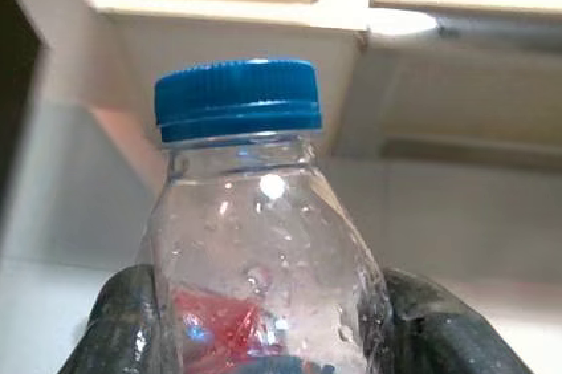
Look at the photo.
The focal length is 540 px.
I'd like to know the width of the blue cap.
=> 0.4 inches.
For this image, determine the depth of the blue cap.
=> 3.2 inches.
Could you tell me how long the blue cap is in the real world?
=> 1.1 inches.
